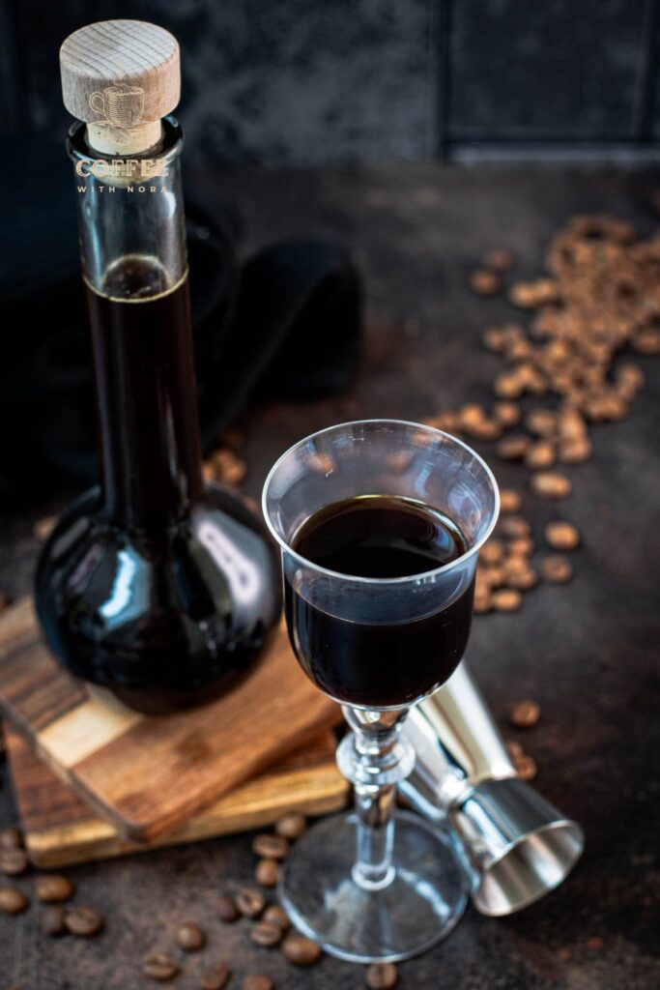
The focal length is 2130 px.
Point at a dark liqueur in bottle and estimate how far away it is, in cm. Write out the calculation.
Pixel: (150, 507)
Edge pixels: (115, 22), (164, 710)
Span in the image = sqrt((164 - 115)^2 + (710 - 22)^2) = 690 px
Real span ≈ 21.8 cm
Distance from the camera = focal length * real span / span in the image = 2130 * 21.8 / 690 = 67.3 cm
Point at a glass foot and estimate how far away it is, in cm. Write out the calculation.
Pixel: (374, 911)
Edge pixels: (279, 888), (467, 895)
Span in the image = sqrt((467 - 279)^2 + (895 - 888)^2) = 188 px
Real span ≈ 6.2 cm
Distance from the camera = focal length * real span / span in the image = 2130 * 6.2 / 188 = 70.2 cm
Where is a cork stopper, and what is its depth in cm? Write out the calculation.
Pixel: (121, 82)
Edge pixels: (115, 21), (127, 154)
Span in the image = sqrt((127 - 115)^2 + (154 - 21)^2) = 134 px
Real span ≈ 3.6 cm
Distance from the camera = focal length * real span / span in the image = 2130 * 3.6 / 134 = 57.2 cm
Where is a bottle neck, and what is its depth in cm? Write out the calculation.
Pixel: (140, 333)
Edge pixels: (126, 160), (156, 532)
Span in the image = sqrt((156 - 126)^2 + (532 - 160)^2) = 373 px
Real span ≈ 10.8 cm
Distance from the camera = focal length * real span / span in the image = 2130 * 10.8 / 373 = 61.7 cm
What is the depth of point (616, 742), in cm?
74.6
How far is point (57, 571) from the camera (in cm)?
68.8
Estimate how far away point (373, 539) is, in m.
0.600
